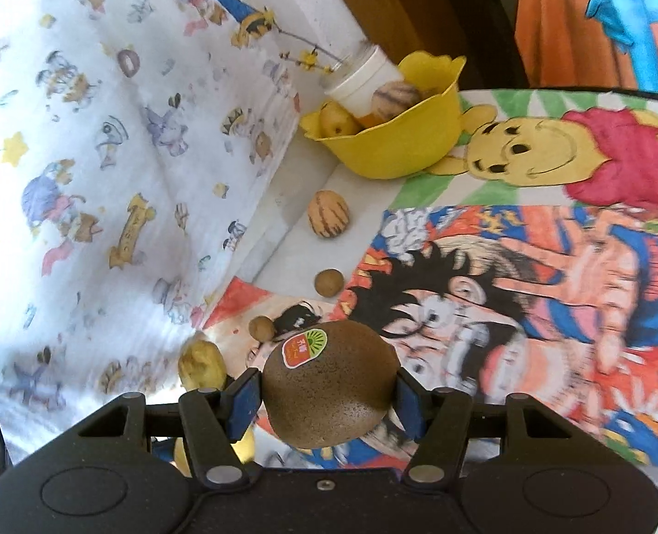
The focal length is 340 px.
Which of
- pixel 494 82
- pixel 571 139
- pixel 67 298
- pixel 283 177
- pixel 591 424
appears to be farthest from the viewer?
pixel 494 82

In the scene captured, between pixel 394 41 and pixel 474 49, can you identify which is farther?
pixel 474 49

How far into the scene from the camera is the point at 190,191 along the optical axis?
0.340 m

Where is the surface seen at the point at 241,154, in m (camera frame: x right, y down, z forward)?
(-0.097, -0.127, 0.365)

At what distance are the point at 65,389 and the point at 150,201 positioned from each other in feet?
0.656

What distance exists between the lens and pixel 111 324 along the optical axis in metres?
0.272

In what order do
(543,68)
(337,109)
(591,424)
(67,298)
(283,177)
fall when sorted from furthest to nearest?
(543,68) > (283,177) > (337,109) > (67,298) > (591,424)

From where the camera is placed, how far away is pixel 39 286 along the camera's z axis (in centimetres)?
22.0

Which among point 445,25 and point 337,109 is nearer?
point 337,109

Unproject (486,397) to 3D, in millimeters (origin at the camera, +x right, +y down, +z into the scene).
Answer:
(106, 86, 202)

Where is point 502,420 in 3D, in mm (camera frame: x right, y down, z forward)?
(47, 40, 78)

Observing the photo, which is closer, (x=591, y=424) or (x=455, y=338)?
(x=591, y=424)

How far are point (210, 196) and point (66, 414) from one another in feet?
0.911

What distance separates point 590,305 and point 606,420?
0.085m

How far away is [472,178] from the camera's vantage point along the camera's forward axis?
1.125ft

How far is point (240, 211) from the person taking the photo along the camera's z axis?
0.380 metres

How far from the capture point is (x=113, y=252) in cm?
26.9

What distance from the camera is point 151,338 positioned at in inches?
12.05

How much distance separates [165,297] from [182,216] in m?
0.085

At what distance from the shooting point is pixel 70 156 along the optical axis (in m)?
0.226

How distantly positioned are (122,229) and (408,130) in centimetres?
28.9

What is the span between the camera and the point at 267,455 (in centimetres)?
25.0

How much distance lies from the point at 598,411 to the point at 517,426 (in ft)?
0.511
